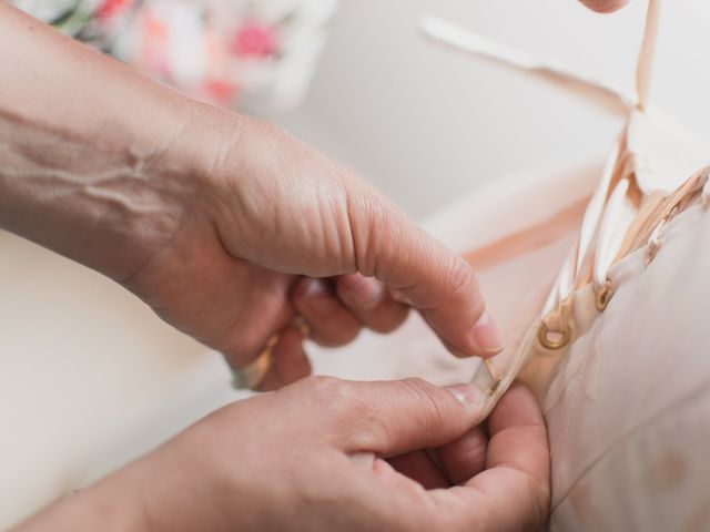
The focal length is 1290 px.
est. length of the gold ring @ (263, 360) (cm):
2
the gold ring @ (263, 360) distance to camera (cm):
28
